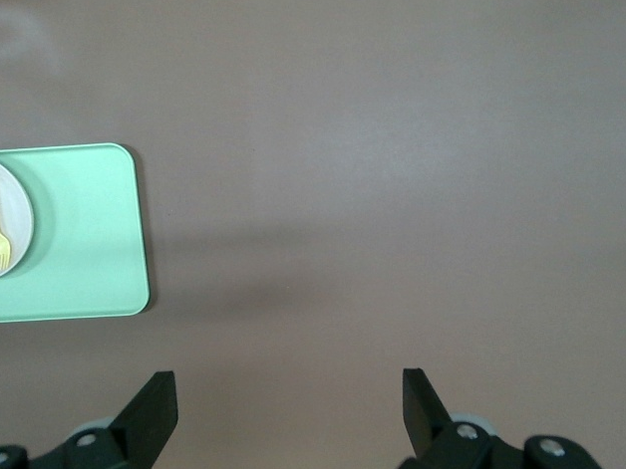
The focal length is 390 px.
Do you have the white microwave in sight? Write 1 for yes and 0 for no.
0
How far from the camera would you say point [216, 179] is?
~583 millimetres
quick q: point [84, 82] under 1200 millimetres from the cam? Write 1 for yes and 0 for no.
1
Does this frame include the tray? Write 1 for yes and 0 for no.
1
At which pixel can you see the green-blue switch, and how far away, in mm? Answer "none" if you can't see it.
none
